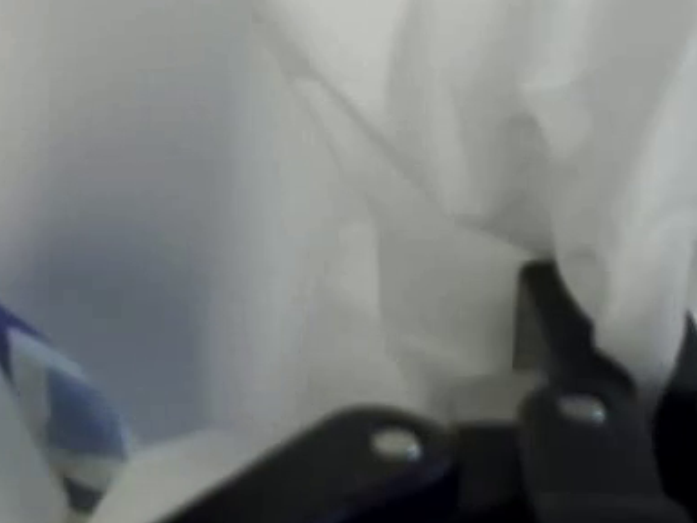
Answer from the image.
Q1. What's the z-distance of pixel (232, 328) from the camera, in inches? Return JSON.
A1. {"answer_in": 9}

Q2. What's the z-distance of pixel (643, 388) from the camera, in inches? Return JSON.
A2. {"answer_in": 5}

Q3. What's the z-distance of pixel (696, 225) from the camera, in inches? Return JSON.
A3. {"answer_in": 6}

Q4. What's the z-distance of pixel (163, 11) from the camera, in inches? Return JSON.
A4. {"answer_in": 8}

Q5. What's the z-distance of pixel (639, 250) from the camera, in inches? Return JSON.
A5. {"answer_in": 6}

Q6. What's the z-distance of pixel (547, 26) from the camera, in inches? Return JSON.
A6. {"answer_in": 6}

